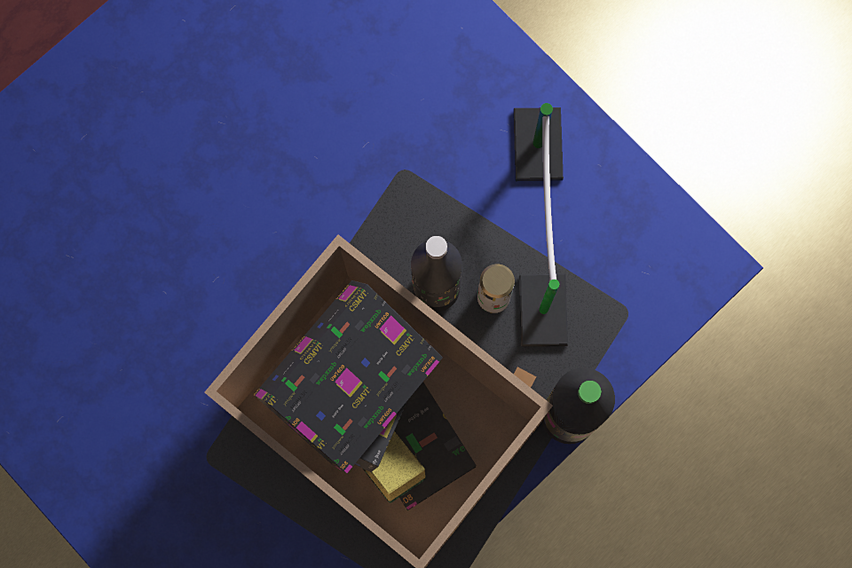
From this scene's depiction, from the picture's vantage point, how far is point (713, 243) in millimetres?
2294

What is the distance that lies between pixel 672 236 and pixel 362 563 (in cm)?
72.1

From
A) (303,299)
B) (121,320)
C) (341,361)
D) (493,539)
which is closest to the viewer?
(341,361)

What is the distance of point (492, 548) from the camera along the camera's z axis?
2.989m

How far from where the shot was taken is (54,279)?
90.11 inches

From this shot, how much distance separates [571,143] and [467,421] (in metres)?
0.490

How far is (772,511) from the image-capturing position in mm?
3000

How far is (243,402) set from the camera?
224.3 cm

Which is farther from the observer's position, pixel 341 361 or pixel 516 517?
pixel 516 517

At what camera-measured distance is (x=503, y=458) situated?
2007 millimetres

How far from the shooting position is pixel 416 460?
213.3cm

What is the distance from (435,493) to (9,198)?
2.778 ft

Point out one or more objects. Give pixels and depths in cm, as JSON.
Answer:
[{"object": "box", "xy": [349, 375], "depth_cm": 199.5}, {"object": "can", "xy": [495, 287], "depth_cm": 214.4}]

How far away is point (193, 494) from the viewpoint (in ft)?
7.277

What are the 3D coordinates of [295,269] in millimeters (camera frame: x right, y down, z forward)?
(-211, -24, 2290)

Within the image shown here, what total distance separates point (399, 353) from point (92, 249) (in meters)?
0.595

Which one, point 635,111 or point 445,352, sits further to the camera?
point 635,111

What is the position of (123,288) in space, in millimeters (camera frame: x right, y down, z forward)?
(-488, 8, 2285)
